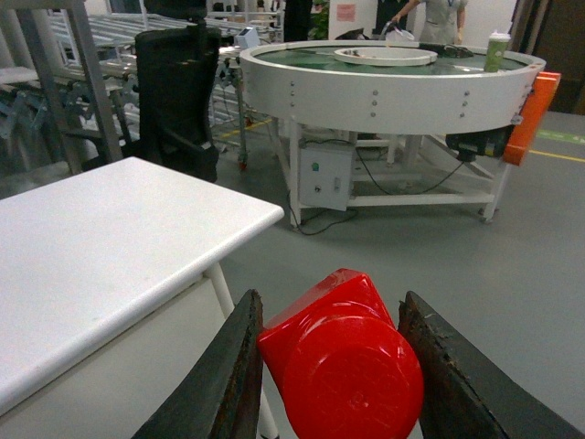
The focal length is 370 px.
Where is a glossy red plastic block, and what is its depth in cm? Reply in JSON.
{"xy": [345, 372], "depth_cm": 6.9}
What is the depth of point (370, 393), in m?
0.069
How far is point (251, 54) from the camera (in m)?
2.164
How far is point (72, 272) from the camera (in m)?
0.534
